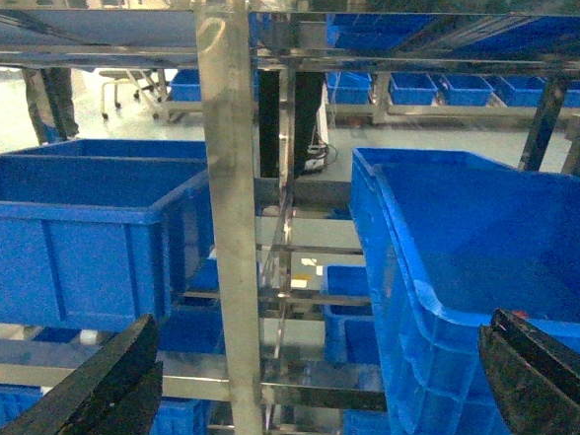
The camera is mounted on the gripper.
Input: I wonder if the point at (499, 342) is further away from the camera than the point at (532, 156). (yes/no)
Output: No
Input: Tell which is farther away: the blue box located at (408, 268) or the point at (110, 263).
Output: point at (110, 263)
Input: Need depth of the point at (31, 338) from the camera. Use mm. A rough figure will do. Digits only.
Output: 529
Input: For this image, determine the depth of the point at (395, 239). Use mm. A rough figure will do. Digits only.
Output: 418
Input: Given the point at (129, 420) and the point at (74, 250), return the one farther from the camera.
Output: point at (74, 250)
